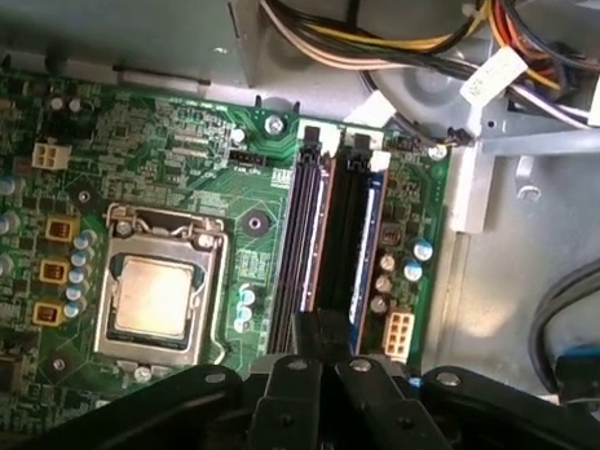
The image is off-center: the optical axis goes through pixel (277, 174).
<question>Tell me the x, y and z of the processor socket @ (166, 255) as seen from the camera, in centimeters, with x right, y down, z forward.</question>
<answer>(-4.7, 3.5, 21.8)</answer>
